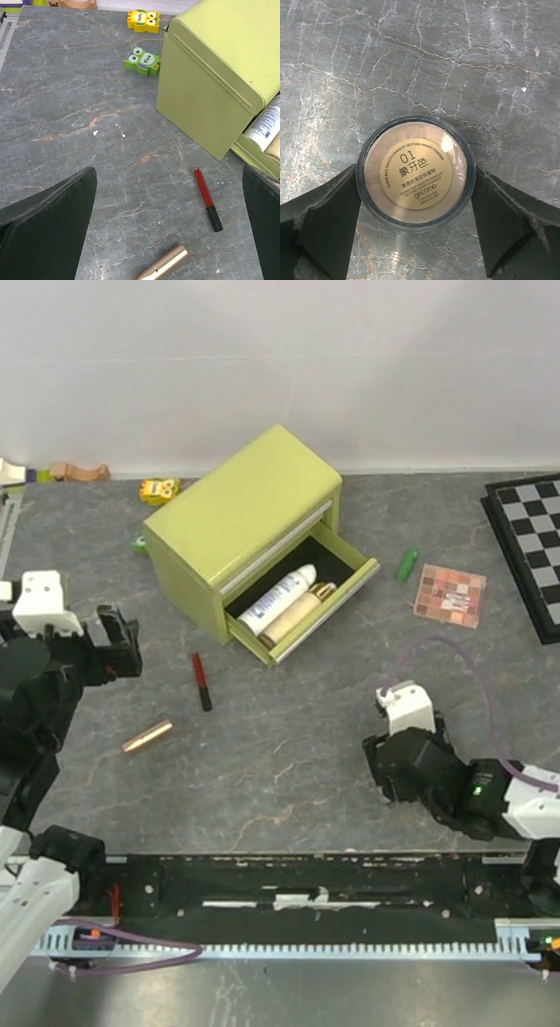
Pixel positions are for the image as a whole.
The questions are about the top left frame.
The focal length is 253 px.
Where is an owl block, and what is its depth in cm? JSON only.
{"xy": [142, 59], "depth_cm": 49.3}
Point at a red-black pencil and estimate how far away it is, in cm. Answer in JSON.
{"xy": [207, 199], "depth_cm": 39.0}
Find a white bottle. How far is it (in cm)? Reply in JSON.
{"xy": [270, 119], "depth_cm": 41.1}
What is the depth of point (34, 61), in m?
0.484
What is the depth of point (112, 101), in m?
0.463
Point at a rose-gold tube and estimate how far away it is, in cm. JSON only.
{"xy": [161, 264], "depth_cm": 33.7}
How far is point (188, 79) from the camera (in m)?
0.343
